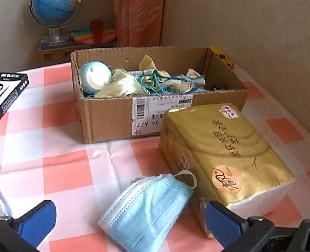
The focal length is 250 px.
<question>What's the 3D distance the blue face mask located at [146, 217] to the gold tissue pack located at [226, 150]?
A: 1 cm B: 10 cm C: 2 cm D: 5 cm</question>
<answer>B</answer>
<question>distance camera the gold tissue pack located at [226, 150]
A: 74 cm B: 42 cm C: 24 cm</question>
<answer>C</answer>
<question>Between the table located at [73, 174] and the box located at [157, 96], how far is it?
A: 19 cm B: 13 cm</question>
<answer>B</answer>
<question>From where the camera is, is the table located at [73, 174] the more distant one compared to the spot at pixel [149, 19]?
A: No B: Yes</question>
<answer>A</answer>
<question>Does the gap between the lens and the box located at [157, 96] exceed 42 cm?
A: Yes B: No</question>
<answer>B</answer>
